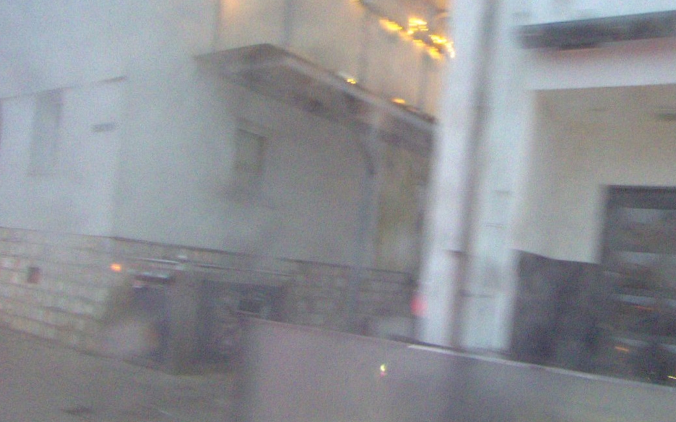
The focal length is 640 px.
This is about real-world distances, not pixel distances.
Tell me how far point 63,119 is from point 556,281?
7.23 metres

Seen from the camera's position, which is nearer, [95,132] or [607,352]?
[607,352]

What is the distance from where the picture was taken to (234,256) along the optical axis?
9.79 metres

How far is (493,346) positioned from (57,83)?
7531 millimetres

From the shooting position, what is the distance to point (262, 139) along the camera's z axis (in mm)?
10642

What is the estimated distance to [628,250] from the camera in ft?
18.1

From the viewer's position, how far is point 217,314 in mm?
9620

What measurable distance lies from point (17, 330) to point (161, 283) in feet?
10.3

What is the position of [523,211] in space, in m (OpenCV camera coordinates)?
(1.50, 0.00, 5.08)

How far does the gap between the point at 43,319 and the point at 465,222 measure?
6828mm

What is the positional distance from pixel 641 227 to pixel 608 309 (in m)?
1.75

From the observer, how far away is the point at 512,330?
501cm

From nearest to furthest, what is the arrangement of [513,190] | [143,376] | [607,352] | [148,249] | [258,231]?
[513,190], [607,352], [143,376], [148,249], [258,231]

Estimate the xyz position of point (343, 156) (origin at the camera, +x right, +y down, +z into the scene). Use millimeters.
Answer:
(139, -904, 11542)

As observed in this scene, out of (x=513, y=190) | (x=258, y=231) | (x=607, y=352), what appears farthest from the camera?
(x=258, y=231)

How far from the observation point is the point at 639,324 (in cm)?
577

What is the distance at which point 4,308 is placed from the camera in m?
10.3

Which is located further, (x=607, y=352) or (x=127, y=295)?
(x=127, y=295)

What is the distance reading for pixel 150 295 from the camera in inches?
324

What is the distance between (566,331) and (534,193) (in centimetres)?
135

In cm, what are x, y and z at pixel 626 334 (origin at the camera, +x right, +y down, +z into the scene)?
(260, 104, 542)

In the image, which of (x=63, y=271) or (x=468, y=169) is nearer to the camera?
(x=468, y=169)

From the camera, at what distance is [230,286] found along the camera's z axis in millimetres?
9731
